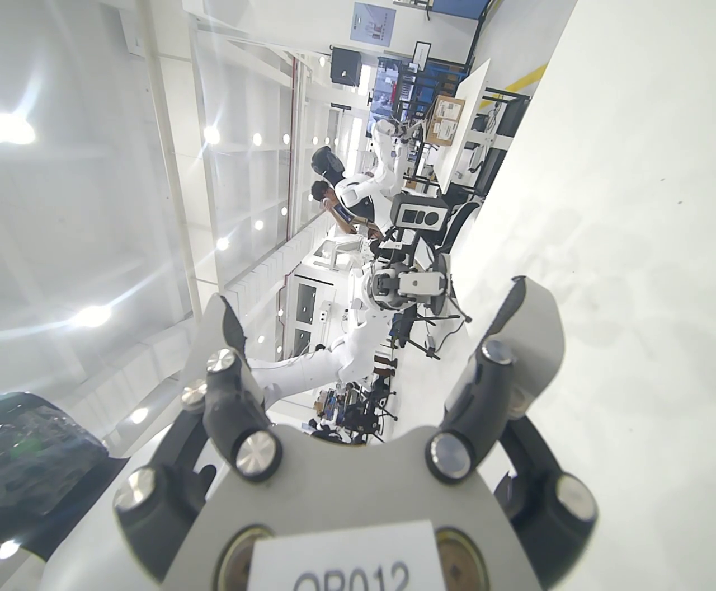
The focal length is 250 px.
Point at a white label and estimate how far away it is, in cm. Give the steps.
Position in the image: (396, 557)
Endpoints: (253, 555), (438, 555)
Size in pixels = 438 - 253 = 185 px
Physical size ≈ 3.1 cm
Depth = focal length * physical size / size in pixels = 250 * 3.1 / 185 = 4.2 cm
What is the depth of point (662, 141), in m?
0.20
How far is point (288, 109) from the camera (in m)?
5.14
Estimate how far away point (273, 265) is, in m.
5.30
